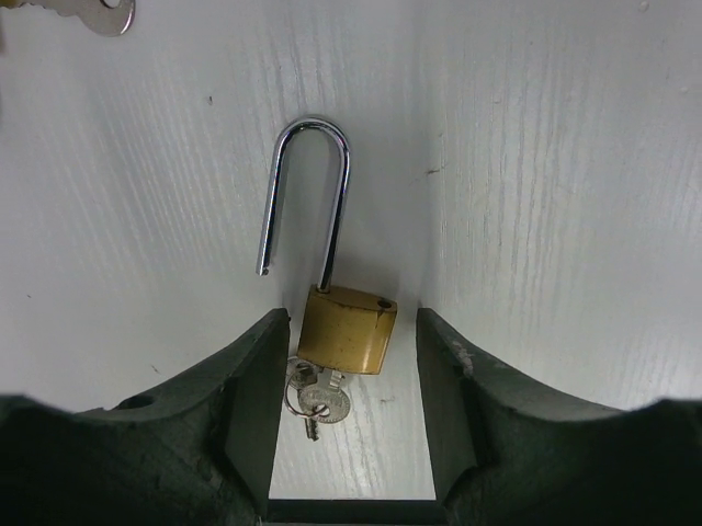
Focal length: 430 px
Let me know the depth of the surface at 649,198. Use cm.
12.8 cm
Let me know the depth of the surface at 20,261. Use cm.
15.5 cm
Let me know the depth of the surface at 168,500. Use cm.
5.9 cm
